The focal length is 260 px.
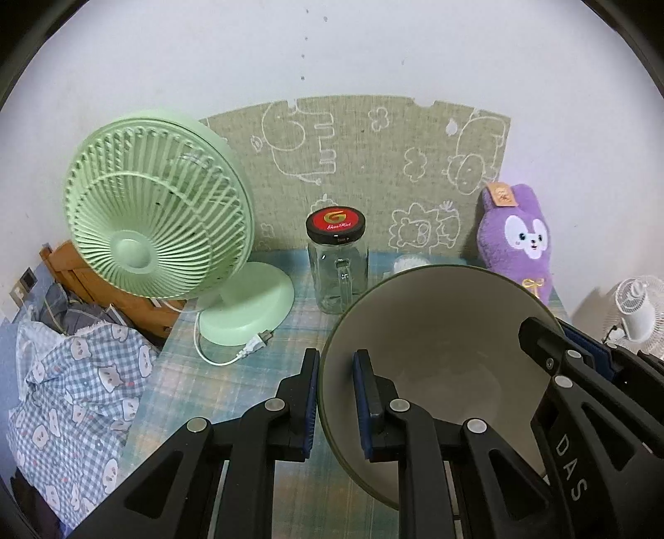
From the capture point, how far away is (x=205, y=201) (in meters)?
0.168

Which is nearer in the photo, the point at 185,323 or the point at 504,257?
the point at 504,257

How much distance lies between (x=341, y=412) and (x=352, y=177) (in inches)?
13.70

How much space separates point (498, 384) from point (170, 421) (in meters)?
0.371

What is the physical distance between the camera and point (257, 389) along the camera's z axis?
11.79 inches

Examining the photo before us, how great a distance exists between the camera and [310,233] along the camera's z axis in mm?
291

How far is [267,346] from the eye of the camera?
0.346 m

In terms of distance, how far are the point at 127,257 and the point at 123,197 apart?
60 mm

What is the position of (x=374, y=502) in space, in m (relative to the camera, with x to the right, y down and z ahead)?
(0.042, 0.223, 0.194)

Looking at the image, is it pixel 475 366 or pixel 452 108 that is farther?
pixel 452 108

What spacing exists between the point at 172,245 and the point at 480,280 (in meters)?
0.223

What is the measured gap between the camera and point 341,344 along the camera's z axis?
0.114 metres

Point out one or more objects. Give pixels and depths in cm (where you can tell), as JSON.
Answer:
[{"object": "green desk fan", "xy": [158, 216], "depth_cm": 15.3}, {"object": "checked blanket", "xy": [70, 398]}, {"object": "red-and-black lid", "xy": [336, 224], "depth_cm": 29.2}, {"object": "large bowl", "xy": [440, 344], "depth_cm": 14.1}]

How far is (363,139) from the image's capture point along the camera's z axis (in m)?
0.318

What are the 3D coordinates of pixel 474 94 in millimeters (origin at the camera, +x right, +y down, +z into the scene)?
(195, -271, 237)

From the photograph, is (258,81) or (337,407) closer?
(337,407)

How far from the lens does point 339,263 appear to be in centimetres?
29.9

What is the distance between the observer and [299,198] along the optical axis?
0.397 m
